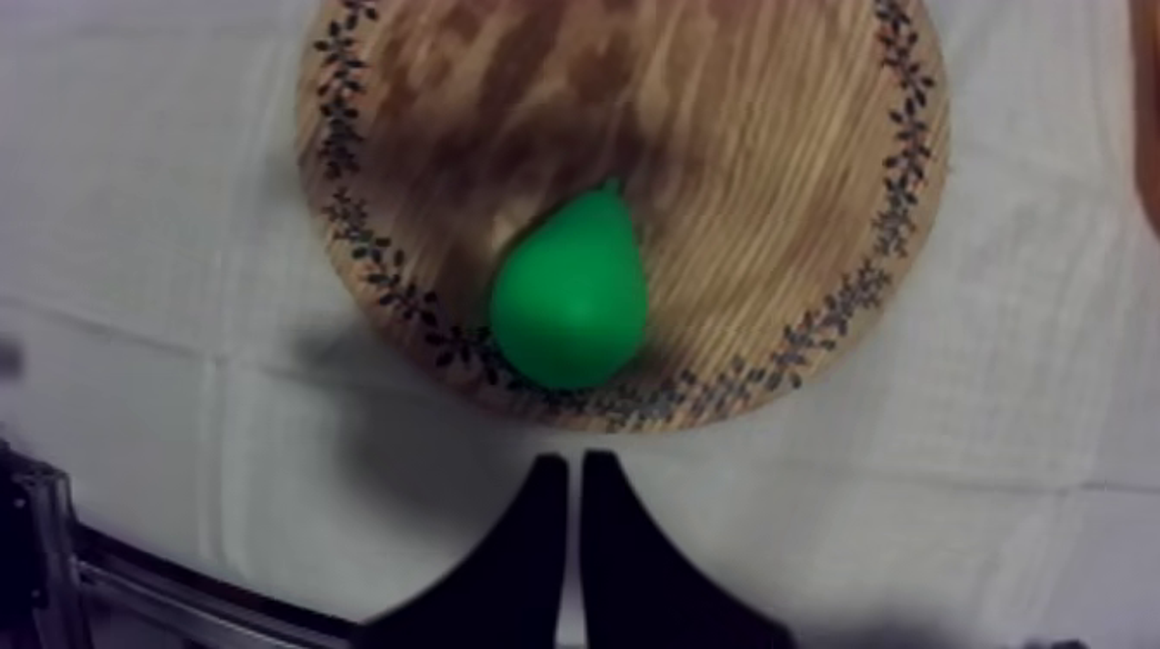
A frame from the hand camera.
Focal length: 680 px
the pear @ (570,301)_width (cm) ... 6.2
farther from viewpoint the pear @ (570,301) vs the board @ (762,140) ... board
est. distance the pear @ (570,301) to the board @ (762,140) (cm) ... 11.9
